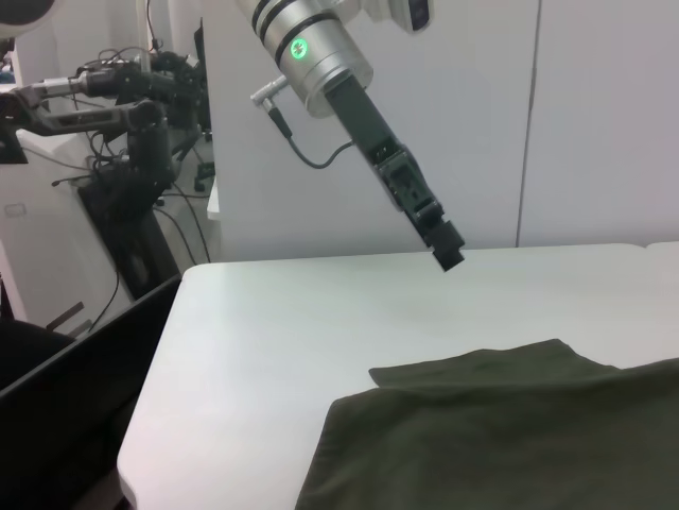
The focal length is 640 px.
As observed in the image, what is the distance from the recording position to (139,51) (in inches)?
69.85

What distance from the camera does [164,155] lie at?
1503 mm

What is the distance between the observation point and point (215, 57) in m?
0.761

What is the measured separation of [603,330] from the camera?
0.627 meters

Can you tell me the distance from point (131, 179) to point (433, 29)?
97.2cm

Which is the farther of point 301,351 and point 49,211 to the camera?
point 49,211

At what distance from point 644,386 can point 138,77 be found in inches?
50.51

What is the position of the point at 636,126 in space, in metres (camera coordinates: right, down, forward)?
(0.369, -0.166, 0.825)

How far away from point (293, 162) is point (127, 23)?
2.796m

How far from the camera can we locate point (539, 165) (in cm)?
84.1

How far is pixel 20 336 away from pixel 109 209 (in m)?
0.622

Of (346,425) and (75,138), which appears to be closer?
(346,425)

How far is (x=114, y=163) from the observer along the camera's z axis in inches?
60.49

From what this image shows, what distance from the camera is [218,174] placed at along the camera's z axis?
2.689 ft

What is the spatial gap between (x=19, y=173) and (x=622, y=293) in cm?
144.7

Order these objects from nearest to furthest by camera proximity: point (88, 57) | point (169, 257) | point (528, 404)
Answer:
point (528, 404)
point (169, 257)
point (88, 57)

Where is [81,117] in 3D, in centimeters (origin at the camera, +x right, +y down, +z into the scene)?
(-59.3, -31.4, 145.5)

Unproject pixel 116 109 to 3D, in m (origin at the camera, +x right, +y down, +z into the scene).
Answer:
(-0.510, -0.328, 1.442)

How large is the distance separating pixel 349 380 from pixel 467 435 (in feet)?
0.406

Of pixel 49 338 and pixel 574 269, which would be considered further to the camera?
pixel 49 338

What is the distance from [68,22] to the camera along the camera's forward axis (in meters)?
3.141

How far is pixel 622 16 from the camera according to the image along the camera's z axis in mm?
770

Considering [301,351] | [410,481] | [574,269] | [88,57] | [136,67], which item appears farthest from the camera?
[88,57]
